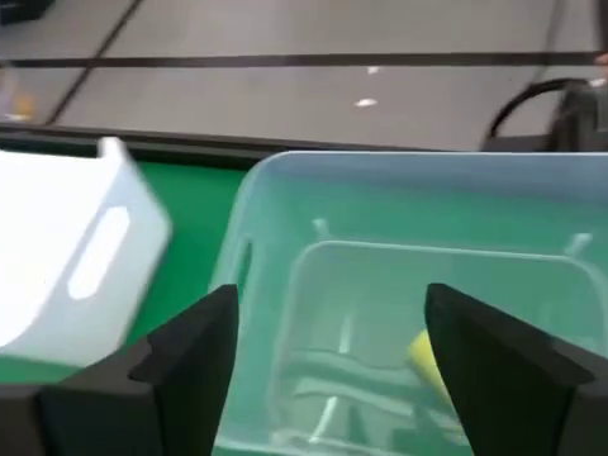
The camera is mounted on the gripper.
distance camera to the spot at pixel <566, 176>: 7.1 inches
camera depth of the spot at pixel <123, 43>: 80.6 inches
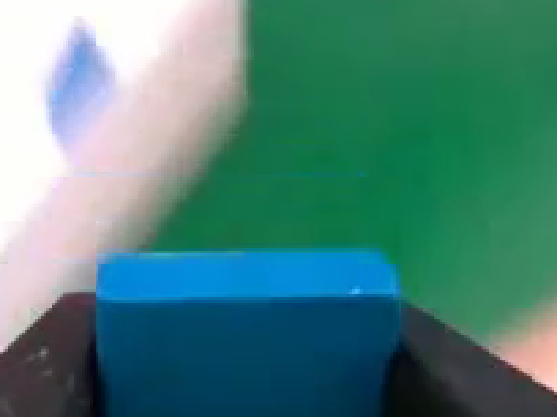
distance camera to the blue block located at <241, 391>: 3.5 inches
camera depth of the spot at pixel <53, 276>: 11.0 inches
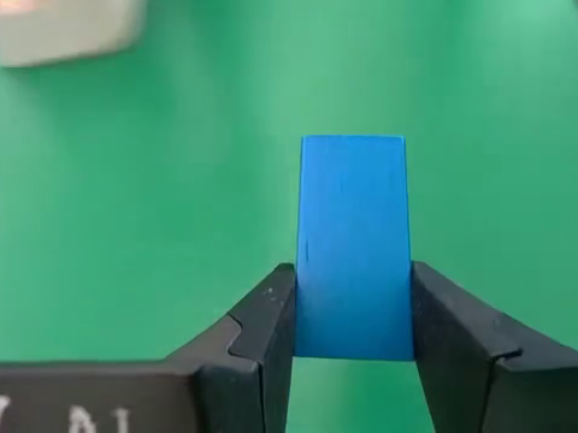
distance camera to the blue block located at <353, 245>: 3.9 inches
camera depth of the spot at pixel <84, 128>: 10.9 inches
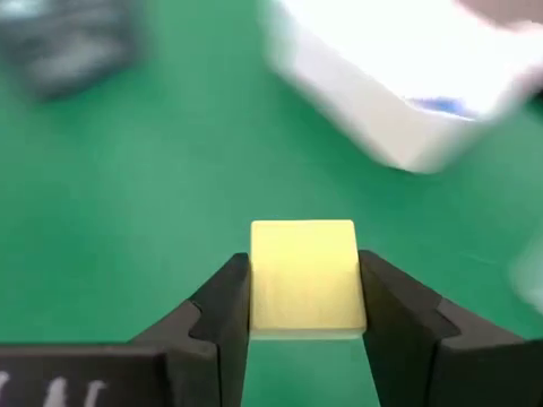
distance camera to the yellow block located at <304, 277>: 3.7 inches
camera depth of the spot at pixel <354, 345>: 9.6 inches
